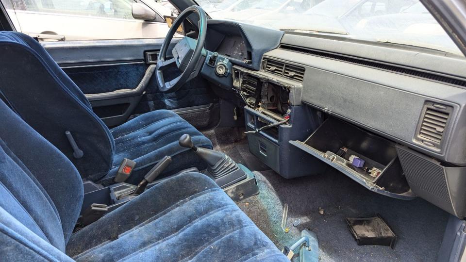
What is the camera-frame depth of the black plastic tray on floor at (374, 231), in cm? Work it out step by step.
Edges: (348, 228), (394, 233)
Real span parallel to the image plane ≈ 23.7 cm
Span in the image = √((394 − 348)² + (233 − 228)²) = 46 px
Focal length ≈ 340 px
Distance = focal length × real span ÷ span in the image = 340 × 23.7 ÷ 46 = 175.2 cm
